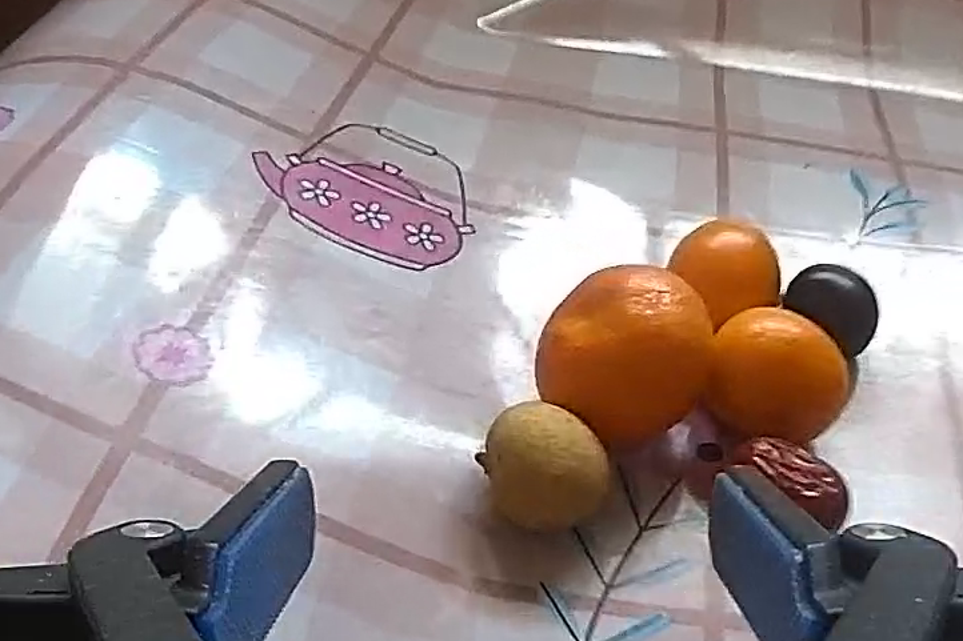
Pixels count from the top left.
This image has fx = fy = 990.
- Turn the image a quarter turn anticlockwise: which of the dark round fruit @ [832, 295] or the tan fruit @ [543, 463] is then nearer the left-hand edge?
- The dark round fruit.
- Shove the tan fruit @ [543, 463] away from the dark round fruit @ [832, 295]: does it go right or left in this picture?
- Left.
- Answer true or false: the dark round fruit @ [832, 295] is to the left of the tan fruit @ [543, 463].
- False.
